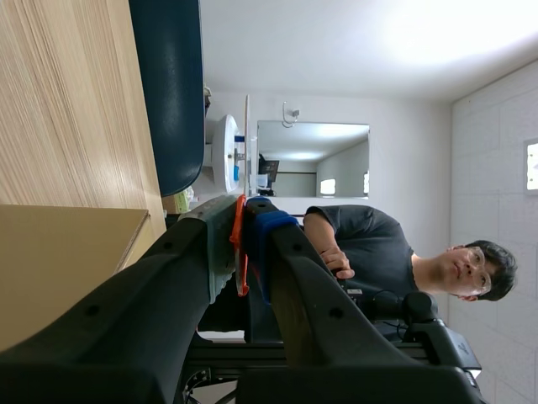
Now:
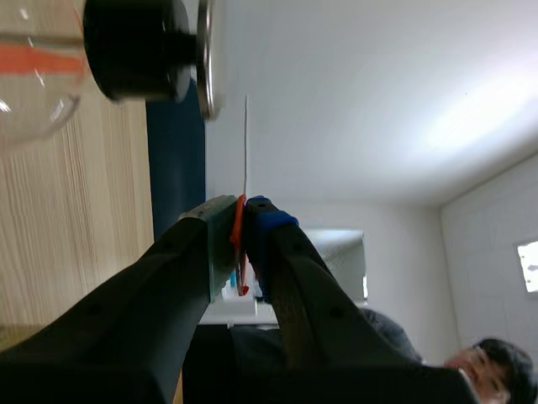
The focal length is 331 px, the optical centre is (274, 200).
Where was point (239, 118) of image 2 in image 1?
out of view
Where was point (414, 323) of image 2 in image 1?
[410, 217]
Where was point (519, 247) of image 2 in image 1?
[529, 146]
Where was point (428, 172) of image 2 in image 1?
[446, 62]
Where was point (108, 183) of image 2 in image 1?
[85, 58]
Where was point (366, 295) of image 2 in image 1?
[366, 191]
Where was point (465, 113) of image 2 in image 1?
out of view
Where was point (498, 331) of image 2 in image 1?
[493, 226]
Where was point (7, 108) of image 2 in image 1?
out of view
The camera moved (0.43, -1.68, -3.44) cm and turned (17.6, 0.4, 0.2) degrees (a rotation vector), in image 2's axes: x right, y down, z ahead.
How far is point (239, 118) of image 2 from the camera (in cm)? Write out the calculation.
In image 1: out of view, so can't triangulate
Depth by eye: about 164.0 cm
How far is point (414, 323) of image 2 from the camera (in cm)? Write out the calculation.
In image 1: (410, 217)
Lens distortion: small
With the camera's turn undone = (410, 217) rotated by (-17.6, -0.4, -0.2) degrees = (416, 323)
Parallax in x = 416 - 414 = 2 px, too small to triangulate
Depth by eye: about 252.8 cm
